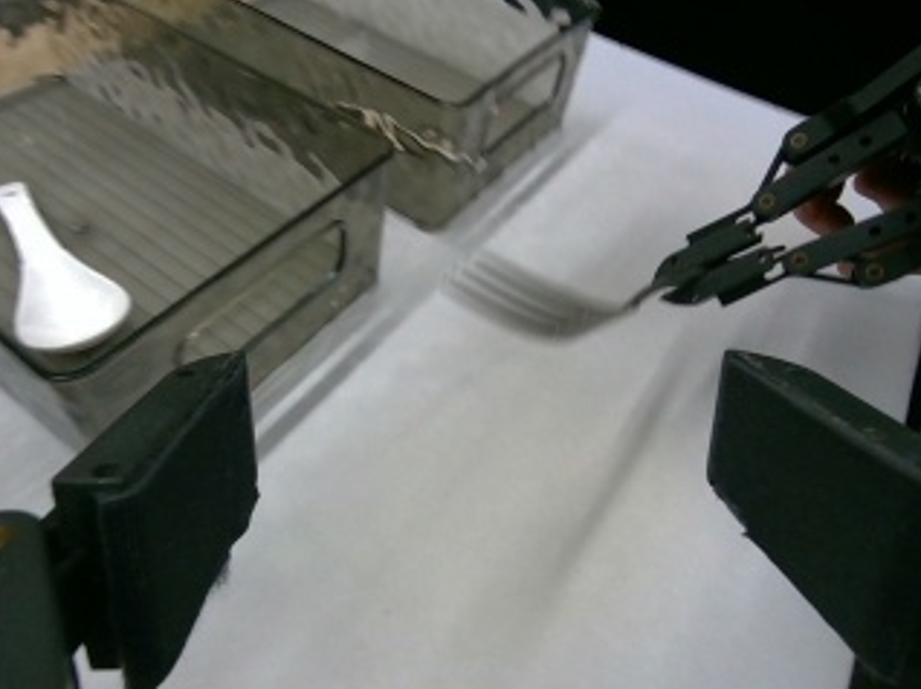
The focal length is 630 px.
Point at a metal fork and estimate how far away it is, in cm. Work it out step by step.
Pixel: (531, 305)
Opposite edges: (446, 283), (623, 313)
Size in pixels = √((623 − 446)² + (313 − 283)²) = 180 px
Actual size ≈ 9.0 cm
Distance = focal length × actual size / size in pixels = 630 × 9.0 / 180 = 31.5 cm
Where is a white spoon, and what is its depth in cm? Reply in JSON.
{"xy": [73, 305], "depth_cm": 25.6}
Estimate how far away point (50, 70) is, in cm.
37.5
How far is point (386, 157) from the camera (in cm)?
24.7
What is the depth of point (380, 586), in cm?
22.1
